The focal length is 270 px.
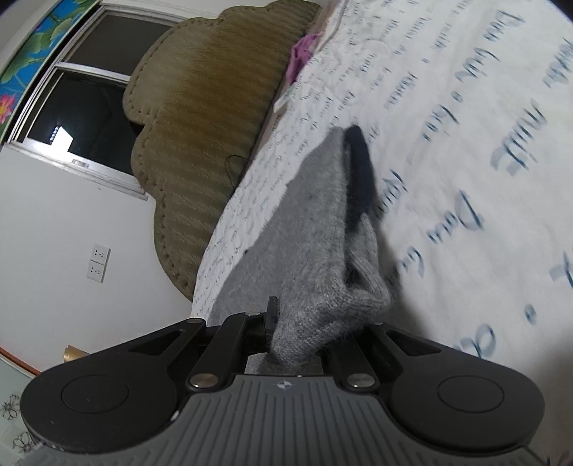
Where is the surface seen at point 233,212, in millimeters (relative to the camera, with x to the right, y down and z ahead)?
(-144, -80, 757)

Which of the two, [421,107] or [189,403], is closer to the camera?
[189,403]

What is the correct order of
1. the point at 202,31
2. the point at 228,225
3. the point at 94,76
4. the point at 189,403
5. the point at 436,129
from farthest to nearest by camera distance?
the point at 202,31 → the point at 94,76 → the point at 228,225 → the point at 436,129 → the point at 189,403

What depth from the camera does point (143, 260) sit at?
1115 millimetres

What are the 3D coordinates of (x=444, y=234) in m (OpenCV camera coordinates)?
(0.084, -0.003, 0.121)

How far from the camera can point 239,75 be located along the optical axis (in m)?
1.214

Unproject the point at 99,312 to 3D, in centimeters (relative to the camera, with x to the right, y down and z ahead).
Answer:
(-88.6, 34.1, 102.9)

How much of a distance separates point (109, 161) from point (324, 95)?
1197 millimetres

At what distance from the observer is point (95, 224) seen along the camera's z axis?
3.412 ft

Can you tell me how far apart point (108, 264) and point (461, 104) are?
1.335 metres

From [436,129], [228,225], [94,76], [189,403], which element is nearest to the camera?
[189,403]

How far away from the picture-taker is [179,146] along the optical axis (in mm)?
1123

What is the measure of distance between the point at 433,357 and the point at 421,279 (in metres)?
0.073

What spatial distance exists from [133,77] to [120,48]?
1.098 ft

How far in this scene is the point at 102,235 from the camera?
105.2 cm

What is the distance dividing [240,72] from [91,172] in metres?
0.927

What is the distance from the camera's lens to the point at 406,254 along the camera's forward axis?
0.144 meters

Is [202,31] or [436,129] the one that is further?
[202,31]

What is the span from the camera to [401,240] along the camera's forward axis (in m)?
0.152

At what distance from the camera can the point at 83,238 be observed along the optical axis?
1.014 metres

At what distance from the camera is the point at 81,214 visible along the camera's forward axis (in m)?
1.010

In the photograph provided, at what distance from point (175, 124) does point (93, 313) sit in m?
0.990

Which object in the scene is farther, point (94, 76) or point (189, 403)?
point (94, 76)
